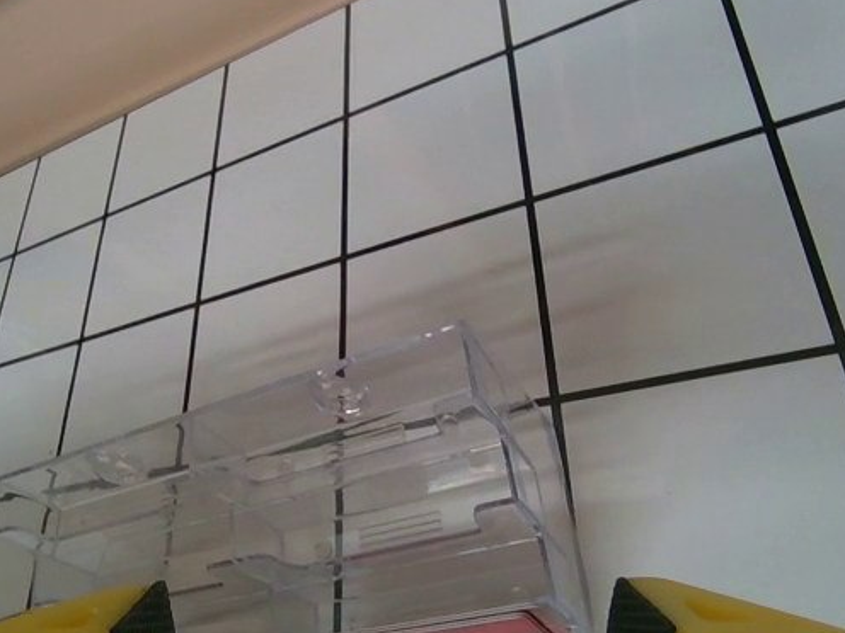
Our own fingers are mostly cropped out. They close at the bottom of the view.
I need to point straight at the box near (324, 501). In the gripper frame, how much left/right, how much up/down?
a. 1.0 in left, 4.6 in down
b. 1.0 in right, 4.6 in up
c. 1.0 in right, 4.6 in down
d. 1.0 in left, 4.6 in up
a
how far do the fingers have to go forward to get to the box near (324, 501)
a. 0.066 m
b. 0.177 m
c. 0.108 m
b
